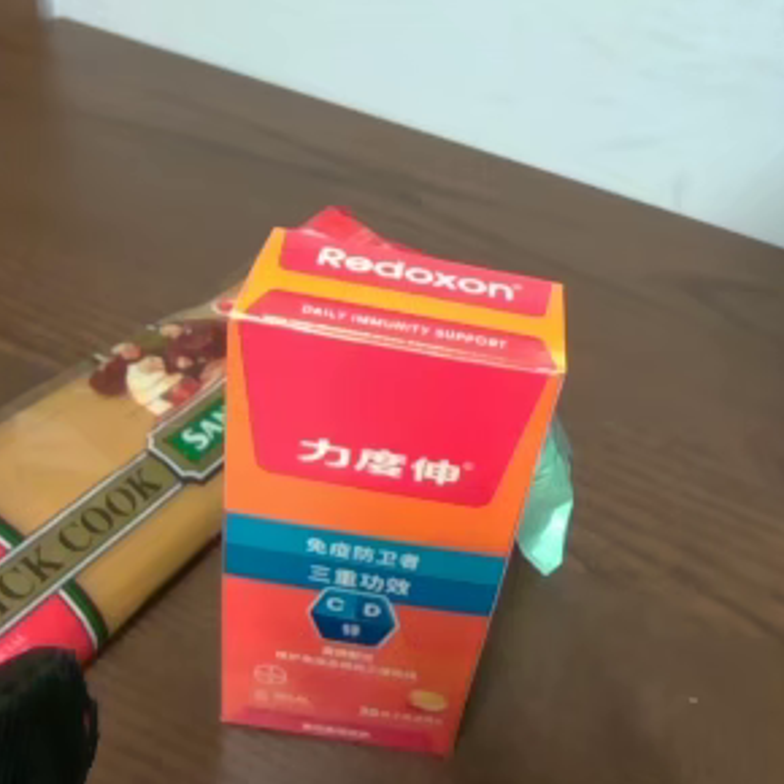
Would a ruler show the orange Redoxon box as wider than 0.03 meters? (Y/N) -> Y.
Quick one: depth of the orange Redoxon box? -> 0.177 meters.
